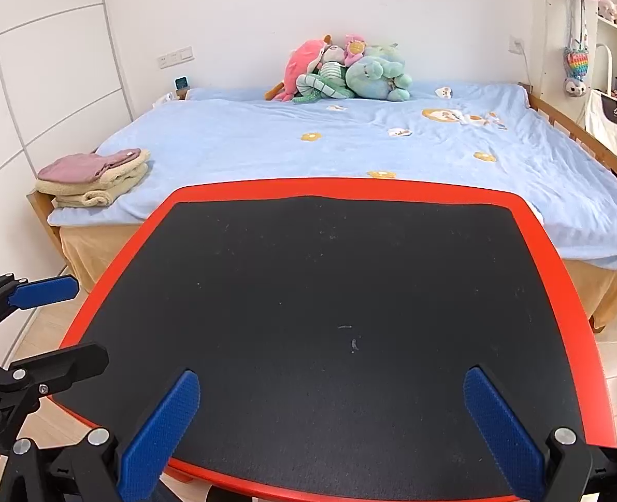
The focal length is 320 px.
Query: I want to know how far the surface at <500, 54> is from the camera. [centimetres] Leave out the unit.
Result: 117.2
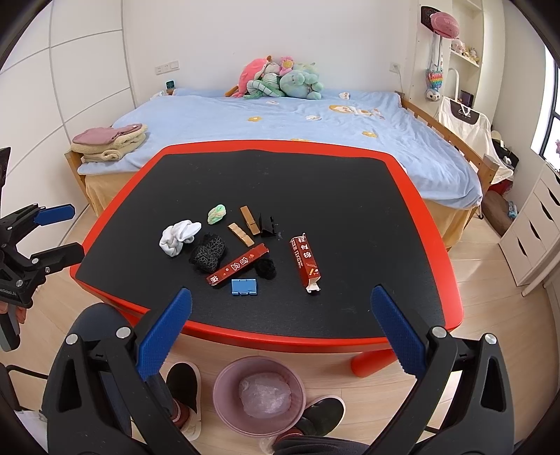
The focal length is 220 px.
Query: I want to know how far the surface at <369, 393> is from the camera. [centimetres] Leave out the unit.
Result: 48.8
